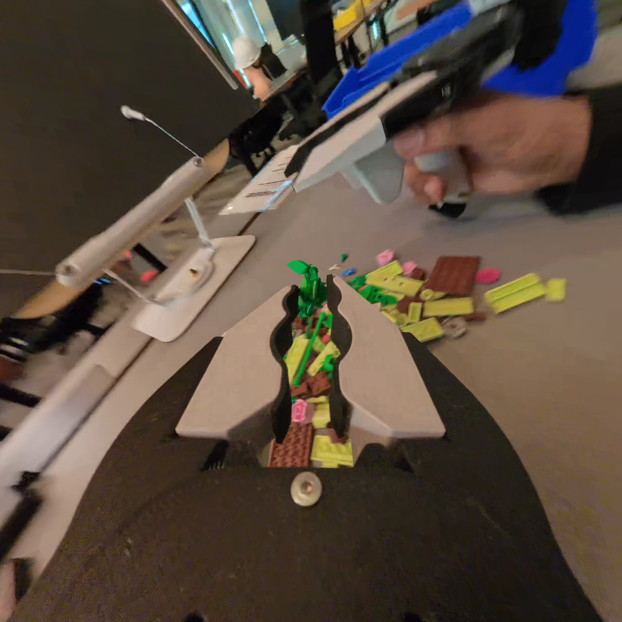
What's the camera's distance to the spot at pixel [124, 271]? In inches, please. Approx. 126.6 in
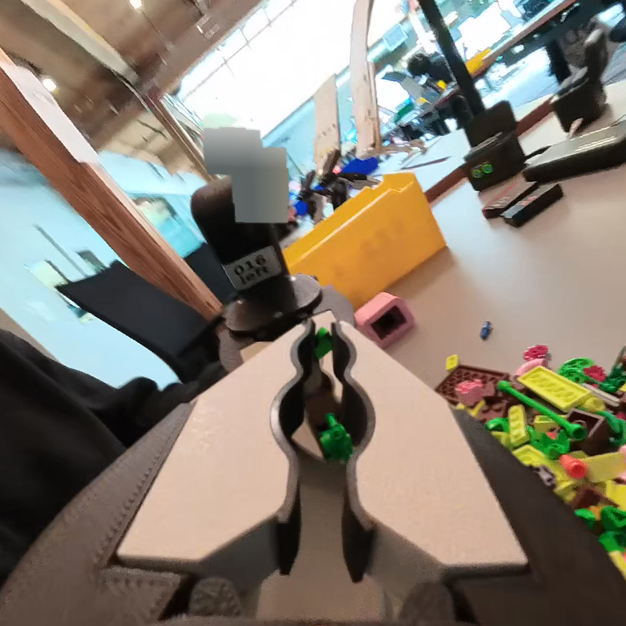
What's the camera's distance to the spot at pixel [518, 384]? In inches, please. Approx. 9.5 in
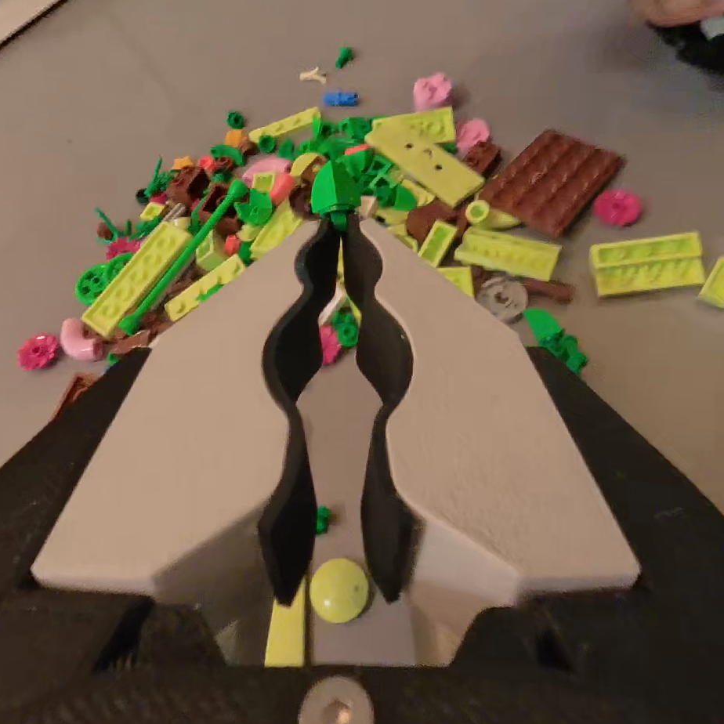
What's the camera's distance to the spot at pixel [532, 483]? In inches, please. Approx. 3.0 in
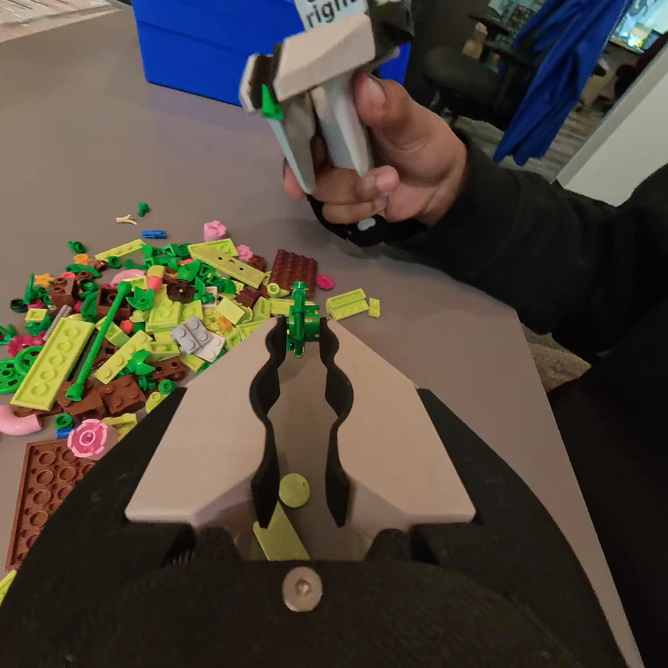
What's the camera's distance to the spot at pixel [191, 276]? In inches, please. Approx. 8.3 in
